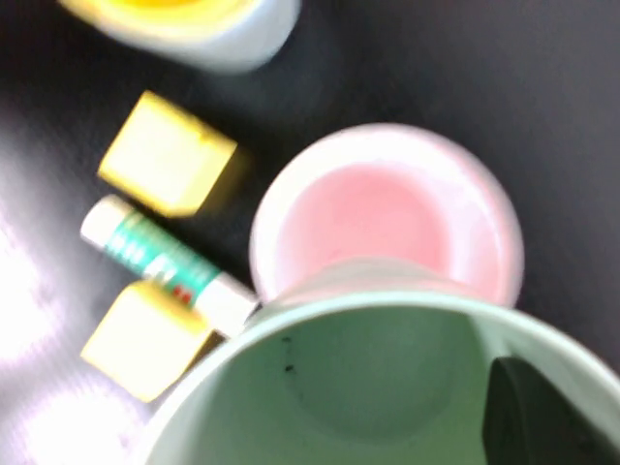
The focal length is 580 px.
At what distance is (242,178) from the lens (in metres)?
0.271

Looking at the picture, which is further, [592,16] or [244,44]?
[592,16]

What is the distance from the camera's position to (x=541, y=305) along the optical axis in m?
0.263

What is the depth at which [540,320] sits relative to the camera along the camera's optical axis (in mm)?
261

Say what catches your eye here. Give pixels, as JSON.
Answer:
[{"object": "green cup", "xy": [339, 388]}]

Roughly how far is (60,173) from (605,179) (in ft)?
0.816

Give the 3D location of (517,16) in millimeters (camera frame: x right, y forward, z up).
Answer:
(92, 253, 96)

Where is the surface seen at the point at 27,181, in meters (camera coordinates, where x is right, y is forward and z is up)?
(-0.131, 0.282, 0.028)

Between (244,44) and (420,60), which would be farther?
(420,60)

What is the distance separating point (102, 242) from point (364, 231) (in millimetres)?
118

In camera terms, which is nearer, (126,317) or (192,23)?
(192,23)

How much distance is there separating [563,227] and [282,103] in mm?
137

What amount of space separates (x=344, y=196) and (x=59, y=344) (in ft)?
0.515

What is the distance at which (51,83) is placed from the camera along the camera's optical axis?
0.910 feet

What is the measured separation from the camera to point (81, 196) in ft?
0.918

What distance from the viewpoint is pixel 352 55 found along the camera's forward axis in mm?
262

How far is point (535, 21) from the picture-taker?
0.829 ft

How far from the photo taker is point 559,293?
0.262 m
